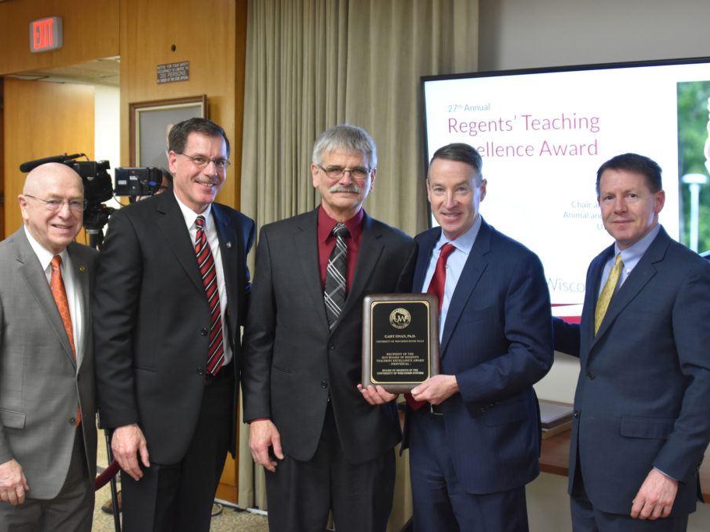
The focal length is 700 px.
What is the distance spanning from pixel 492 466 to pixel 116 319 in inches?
47.9

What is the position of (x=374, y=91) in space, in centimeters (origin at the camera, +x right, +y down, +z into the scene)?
(10, -87, 348)

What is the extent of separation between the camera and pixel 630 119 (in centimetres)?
296

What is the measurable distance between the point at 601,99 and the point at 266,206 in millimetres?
1788

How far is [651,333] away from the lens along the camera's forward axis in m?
1.87

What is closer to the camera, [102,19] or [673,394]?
[673,394]

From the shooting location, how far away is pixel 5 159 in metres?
5.26

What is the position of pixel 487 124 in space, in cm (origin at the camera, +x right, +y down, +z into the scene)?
(61, -65, 322)

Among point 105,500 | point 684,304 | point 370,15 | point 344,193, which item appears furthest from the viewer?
point 105,500

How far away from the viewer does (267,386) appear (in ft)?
7.27

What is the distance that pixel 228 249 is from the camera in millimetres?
2360

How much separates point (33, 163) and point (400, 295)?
139 centimetres

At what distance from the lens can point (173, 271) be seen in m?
2.21

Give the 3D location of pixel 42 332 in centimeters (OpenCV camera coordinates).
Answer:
(-93, 20, 205)

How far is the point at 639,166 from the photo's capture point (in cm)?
196

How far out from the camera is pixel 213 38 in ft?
12.8

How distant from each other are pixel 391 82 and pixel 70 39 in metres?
2.43

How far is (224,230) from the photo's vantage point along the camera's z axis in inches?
94.2

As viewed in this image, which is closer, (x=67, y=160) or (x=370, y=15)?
(x=67, y=160)

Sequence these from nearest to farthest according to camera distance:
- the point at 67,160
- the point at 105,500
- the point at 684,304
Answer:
the point at 684,304
the point at 67,160
the point at 105,500

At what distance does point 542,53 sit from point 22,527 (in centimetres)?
283

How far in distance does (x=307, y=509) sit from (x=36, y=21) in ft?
13.3

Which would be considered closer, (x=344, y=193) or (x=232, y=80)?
(x=344, y=193)
